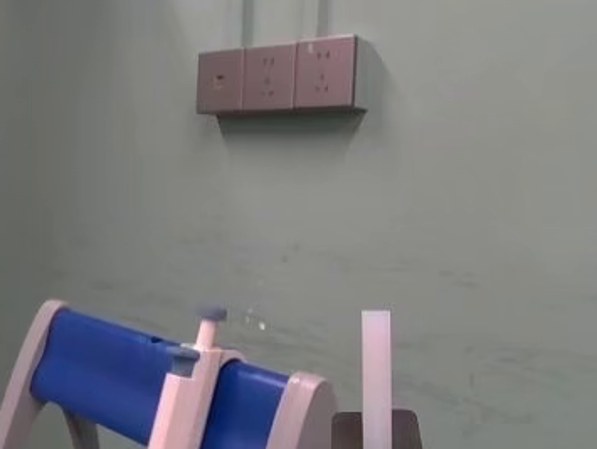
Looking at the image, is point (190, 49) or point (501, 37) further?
point (190, 49)

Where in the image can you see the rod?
(377, 409)

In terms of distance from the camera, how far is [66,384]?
0.52 meters

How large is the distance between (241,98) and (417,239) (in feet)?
1.00

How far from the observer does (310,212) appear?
857 mm

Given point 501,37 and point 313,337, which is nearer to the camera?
point 501,37

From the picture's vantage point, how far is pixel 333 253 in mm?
834

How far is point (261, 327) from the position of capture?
0.91 meters

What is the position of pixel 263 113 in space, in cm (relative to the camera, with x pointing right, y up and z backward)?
(-4.5, 14.6, -86.9)

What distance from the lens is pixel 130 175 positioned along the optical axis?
1.07 m

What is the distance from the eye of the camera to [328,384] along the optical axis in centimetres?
38.7

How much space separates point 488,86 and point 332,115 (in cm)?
20.8

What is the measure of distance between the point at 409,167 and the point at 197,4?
1.443 ft

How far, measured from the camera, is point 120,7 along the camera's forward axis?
3.582 ft

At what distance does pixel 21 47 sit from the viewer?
49.88 inches

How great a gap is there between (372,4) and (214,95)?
25.0 cm

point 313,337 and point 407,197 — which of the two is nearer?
point 407,197

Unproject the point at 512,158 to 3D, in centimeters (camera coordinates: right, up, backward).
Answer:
(23.0, 7.1, -69.7)
